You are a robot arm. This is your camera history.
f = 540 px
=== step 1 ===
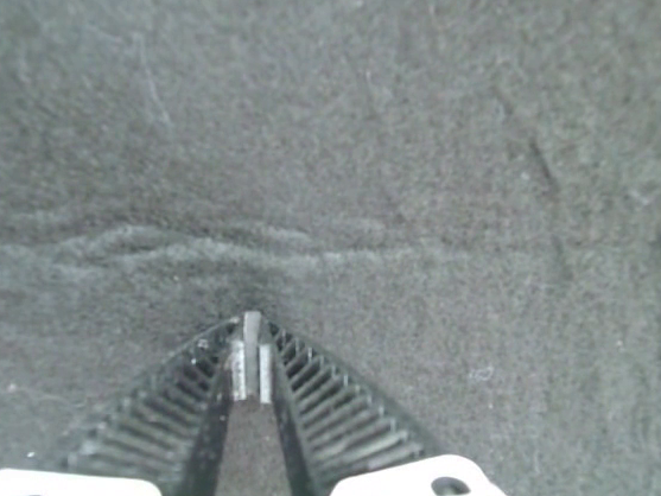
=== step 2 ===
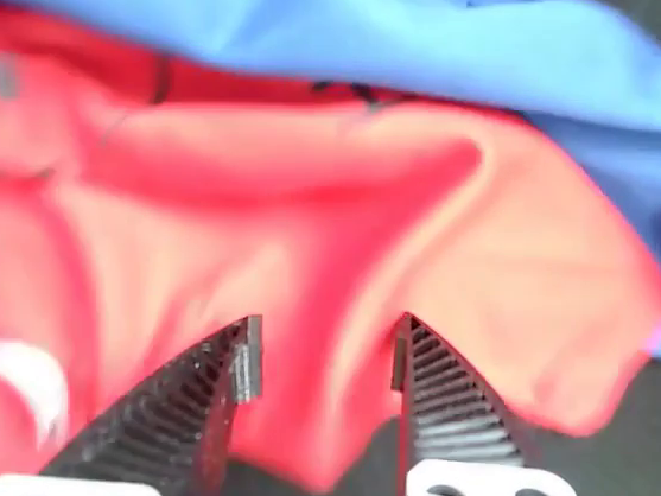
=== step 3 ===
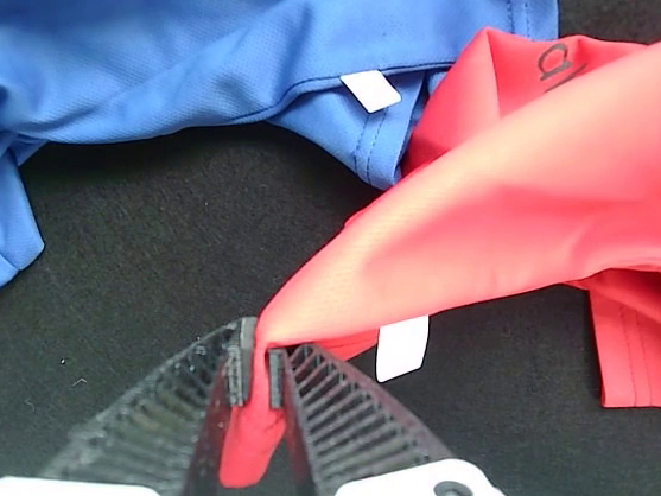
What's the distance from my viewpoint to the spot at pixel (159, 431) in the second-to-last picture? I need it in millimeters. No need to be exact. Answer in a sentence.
It's about 86 mm away.

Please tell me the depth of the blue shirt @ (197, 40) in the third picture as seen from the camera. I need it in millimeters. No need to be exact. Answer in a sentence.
The blue shirt @ (197, 40) in the third picture sits about 180 mm away.

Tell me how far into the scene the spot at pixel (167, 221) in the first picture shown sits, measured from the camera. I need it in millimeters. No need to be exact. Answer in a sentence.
I'd say 146 mm.

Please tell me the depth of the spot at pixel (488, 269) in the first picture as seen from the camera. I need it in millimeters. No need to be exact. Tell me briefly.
162 mm or so.

